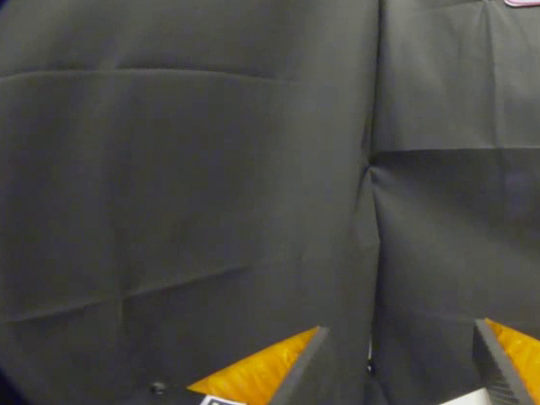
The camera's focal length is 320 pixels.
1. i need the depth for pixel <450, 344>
47.6 centimetres
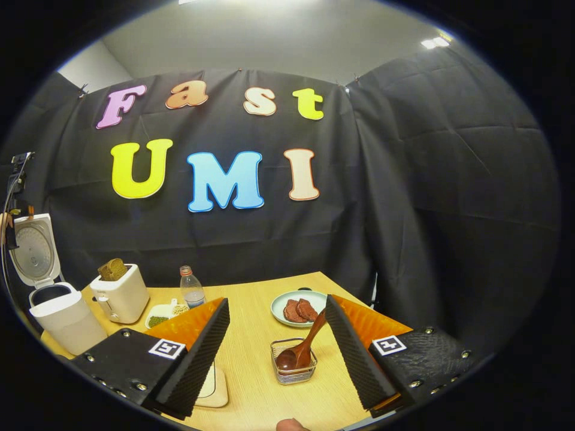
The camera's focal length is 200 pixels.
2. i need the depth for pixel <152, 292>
59.4 centimetres
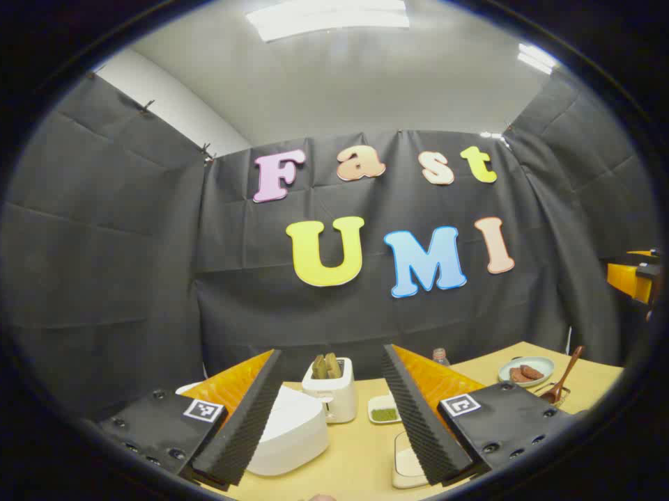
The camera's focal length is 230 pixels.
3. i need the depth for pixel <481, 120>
171.5 centimetres
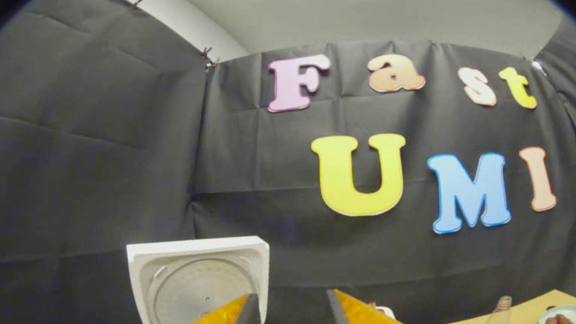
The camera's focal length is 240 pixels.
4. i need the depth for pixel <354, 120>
81.2 centimetres
